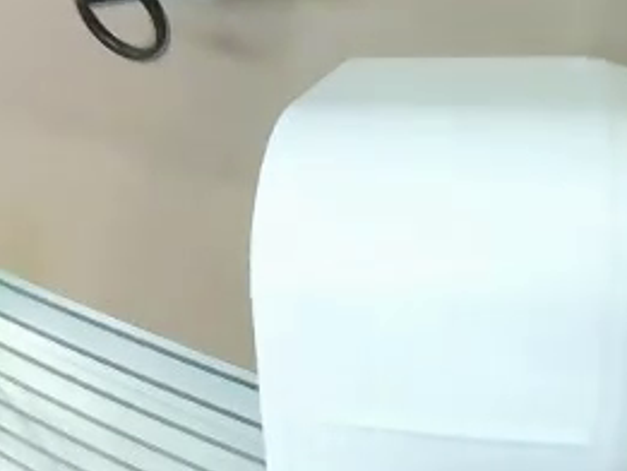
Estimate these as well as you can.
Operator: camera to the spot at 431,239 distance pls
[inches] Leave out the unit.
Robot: 3.3
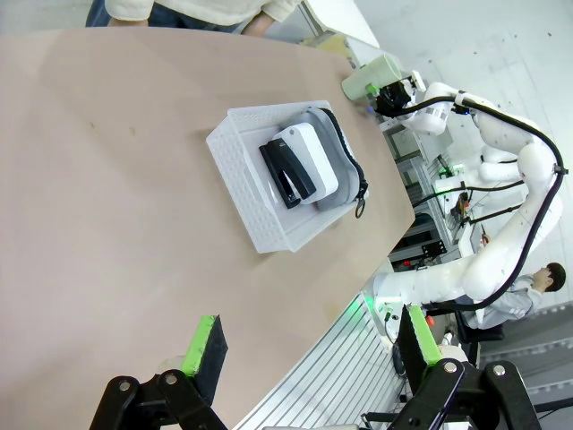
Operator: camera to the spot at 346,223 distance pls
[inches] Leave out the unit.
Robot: 27.1
